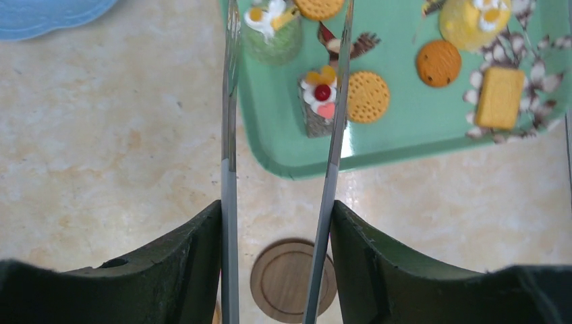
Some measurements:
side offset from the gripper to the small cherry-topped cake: 2.9 centimetres to the right
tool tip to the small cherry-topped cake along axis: 11.5 centimetres
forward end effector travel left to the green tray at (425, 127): 13.1 centimetres
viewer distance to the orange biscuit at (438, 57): 27.1 centimetres
